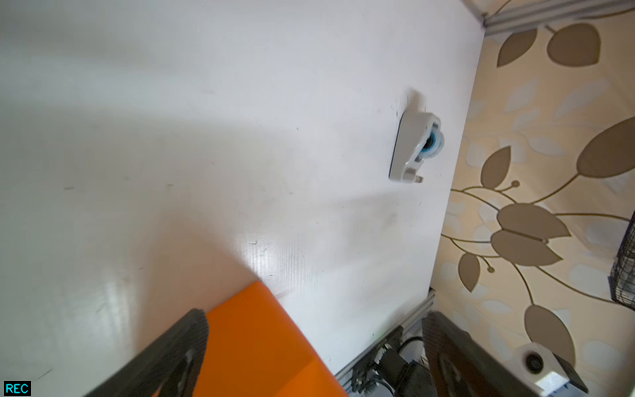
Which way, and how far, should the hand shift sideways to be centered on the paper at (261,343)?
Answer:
1.9 inches left
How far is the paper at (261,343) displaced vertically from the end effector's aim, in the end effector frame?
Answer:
4.3 inches down
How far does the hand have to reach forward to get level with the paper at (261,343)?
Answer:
2.4 inches
